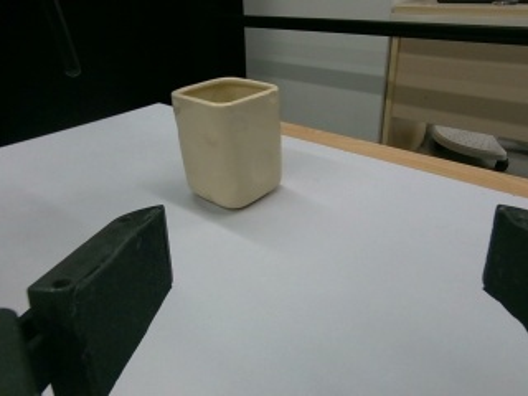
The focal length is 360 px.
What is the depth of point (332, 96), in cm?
162.7
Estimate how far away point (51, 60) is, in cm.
99.7
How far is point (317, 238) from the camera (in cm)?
31.1
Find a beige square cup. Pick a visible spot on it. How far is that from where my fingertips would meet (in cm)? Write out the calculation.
Where the fingertips would meet: at (324, 225), depth ~ 11.2 cm
Beige square cup: at (225, 108), depth ~ 29.0 cm
Forward = object depth - fingertip depth = 29.0 - 11.2 = 17.8 cm
Right of the fingertips ~ -6.6 cm
Down from the fingertips ~ -8.2 cm
Distance = sqrt(forward**2 + right**2 + down**2) = sqrt(17.8**2 + (-6.6)**2 + (-8.2)**2) = 20.7 cm
